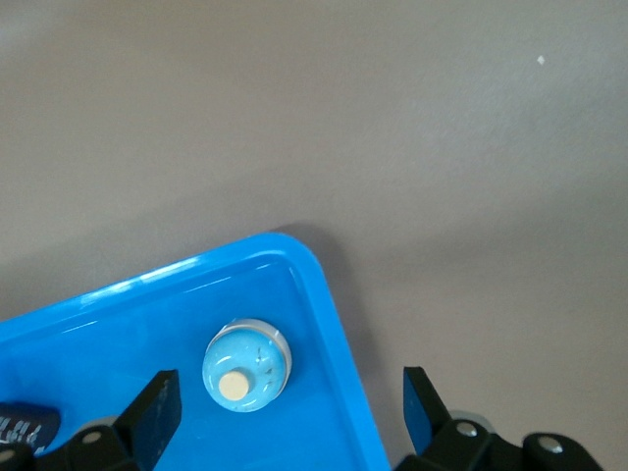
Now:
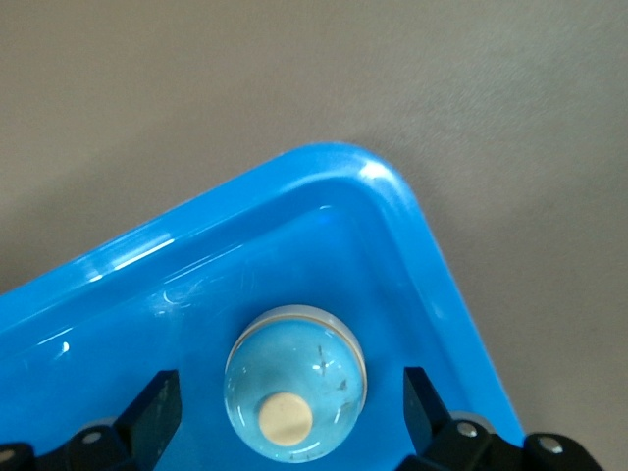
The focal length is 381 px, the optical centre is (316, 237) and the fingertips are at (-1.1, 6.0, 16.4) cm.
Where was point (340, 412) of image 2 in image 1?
[267, 385]
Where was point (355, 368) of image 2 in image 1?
[280, 362]
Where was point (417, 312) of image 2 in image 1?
[320, 336]
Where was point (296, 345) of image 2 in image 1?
[246, 346]
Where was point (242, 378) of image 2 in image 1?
[214, 360]
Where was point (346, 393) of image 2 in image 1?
[271, 376]
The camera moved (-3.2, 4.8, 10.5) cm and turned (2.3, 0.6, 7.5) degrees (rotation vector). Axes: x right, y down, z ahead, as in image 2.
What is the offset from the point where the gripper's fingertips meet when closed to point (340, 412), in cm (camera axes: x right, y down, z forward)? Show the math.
In image 1: (267, 385)
Lens distortion: small
With the camera's turn undone = (267, 385) rotated by (-2.3, -0.6, -7.5) degrees = (283, 409)
Shift in x = 283 - 340 = -57 px
Pixels from centre = 283 - 316 = -33 px
Depth = (focal length * move right - pixels from centre * move ahead) / shift = (381 * (-3.2) - (-33) * 10.5) / (-57) = (-1219.2 - (-346.5)) / (-57) = -872.7 / (-57) = 15.3 cm
Right of the camera = (x - centre x) * depth / focal length = (340 - 316) * 15.3 / 381 = 1.0 cm
Down from the camera = (y - centre y) * depth / focal length = (412 - 237) * 15.3 / 381 = 7.0 cm
Offset = (right, down, depth) - fingertips = (1.0, 7.0, 15.3) - (-1.1, 6.0, 16.4) = (2.1, 1.0, -1.1) cm
Would closing now pinch that exact spot? maybe
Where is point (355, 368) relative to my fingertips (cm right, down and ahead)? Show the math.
In image 1: (280, 362)
Lens distortion: small
With the camera's turn undone = (280, 362) rotated by (-2.3, -0.6, -7.5) degrees = (293, 383)
Shift in x = 293 - 355 = -62 px
Pixels from centre = 293 - 316 = -23 px
Depth = (focal length * move right - pixels from centre * move ahead) / shift = (381 * (-3.2) - (-23) * 10.5) / (-62) = (-1219.2 - (-241.5)) / (-62) = -977.7 / (-62) = 15.8 cm
Right of the camera = (x - centre x) * depth / focal length = (355 - 316) * 15.8 / 381 = 1.6 cm
Down from the camera = (y - centre y) * depth / focal length = (368 - 237) * 15.8 / 381 = 5.4 cm
Offset = (right, down, depth) - fingertips = (1.6, 5.4, 15.8) - (-1.1, 6.0, 16.4) = (2.7, -0.6, -0.6) cm
Would closing now pinch that exact spot? maybe
